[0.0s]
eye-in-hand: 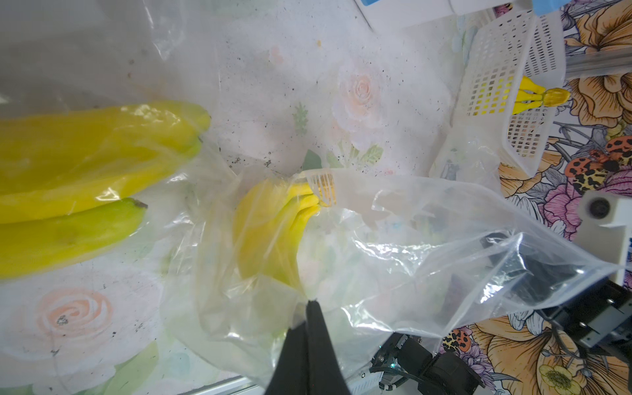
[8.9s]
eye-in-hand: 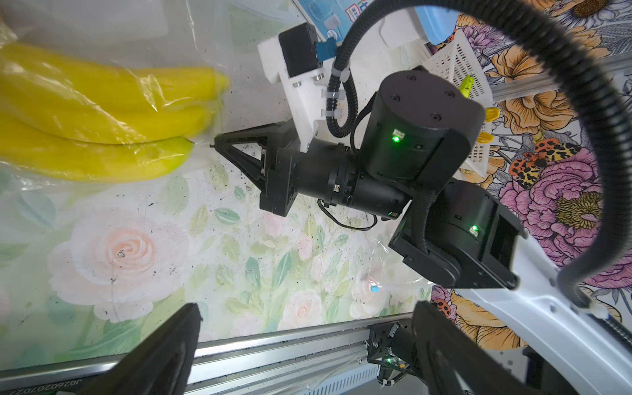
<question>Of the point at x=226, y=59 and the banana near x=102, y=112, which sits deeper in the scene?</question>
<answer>The point at x=226, y=59.</answer>
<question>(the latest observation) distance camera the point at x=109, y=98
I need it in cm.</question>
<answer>~18.5 cm.</answer>
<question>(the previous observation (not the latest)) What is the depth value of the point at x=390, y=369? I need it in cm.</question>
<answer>~49.7 cm.</answer>
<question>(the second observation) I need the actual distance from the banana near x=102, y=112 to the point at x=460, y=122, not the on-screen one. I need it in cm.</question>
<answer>~26.9 cm.</answer>
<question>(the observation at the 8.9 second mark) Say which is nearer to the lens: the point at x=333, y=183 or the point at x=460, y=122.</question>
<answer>The point at x=460, y=122.</answer>
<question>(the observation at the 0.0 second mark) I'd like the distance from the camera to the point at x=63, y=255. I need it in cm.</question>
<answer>~12.2 cm.</answer>
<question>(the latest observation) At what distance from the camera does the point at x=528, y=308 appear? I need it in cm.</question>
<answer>~17.4 cm.</answer>
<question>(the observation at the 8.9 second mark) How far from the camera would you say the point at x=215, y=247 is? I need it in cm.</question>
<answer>~28.3 cm.</answer>
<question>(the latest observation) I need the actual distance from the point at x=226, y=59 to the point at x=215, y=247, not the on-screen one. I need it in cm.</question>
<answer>~22.4 cm.</answer>
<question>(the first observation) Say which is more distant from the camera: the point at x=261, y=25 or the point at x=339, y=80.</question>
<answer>The point at x=339, y=80.</answer>
